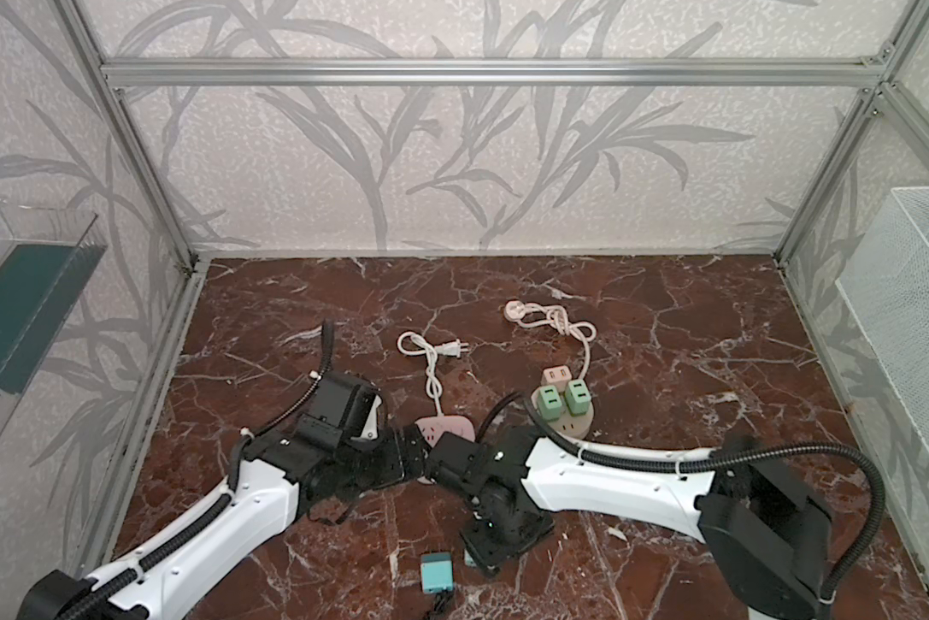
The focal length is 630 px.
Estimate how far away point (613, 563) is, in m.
0.87
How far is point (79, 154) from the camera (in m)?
0.95
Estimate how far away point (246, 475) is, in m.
0.57
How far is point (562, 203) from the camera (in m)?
1.20
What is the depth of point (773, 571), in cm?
46.7
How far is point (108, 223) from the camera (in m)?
1.03
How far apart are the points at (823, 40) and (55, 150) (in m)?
1.15
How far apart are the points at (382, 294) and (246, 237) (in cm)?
31.0
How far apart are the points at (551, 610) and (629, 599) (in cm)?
10.5
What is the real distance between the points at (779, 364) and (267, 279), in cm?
94.2
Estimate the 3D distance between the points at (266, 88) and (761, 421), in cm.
95.9
